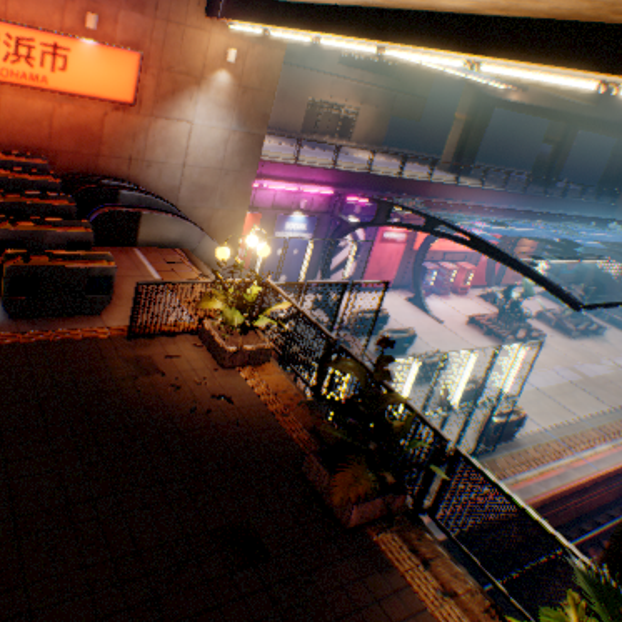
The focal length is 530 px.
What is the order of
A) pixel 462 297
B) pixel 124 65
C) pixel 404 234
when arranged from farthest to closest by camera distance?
pixel 462 297 → pixel 404 234 → pixel 124 65

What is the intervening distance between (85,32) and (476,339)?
25.0 metres

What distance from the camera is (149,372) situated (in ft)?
29.8

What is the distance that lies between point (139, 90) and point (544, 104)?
33.3 meters

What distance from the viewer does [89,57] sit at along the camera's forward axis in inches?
562

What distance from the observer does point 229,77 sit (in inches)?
678

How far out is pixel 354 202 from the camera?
27885mm

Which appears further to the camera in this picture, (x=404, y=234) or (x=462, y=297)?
(x=462, y=297)

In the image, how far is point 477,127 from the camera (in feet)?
149

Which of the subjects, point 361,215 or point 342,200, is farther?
point 361,215

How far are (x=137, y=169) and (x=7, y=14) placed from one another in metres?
5.82

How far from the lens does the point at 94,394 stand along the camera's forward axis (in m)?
8.18

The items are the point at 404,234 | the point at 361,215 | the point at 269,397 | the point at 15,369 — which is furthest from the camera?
the point at 404,234

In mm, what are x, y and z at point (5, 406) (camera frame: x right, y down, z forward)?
(-4348, 1323, 7400)

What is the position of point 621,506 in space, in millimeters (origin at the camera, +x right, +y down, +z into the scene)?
(11824, 7297, 23250)

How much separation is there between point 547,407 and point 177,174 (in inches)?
771

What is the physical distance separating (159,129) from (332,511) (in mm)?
13735

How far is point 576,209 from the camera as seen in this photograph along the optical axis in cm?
4270

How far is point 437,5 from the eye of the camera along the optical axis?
8334mm

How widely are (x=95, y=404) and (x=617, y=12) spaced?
8.59 m

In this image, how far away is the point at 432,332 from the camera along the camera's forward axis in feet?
99.6

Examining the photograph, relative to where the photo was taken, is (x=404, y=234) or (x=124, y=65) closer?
(x=124, y=65)

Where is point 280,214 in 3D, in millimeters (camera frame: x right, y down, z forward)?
(-1597, -5004, 26597)
